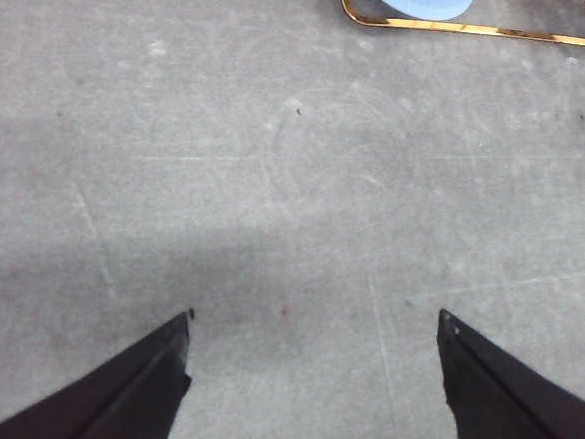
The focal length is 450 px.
In camera coordinates, the spot at pixel <541, 174> has a depth of thirty centimetres.
The camera sees the spot at pixel <380, 315> at a depth of twenty-four centimetres.
The spot at pixel <380, 315> and the spot at pixel <29, 233> sit about seventeen centimetres from each other.
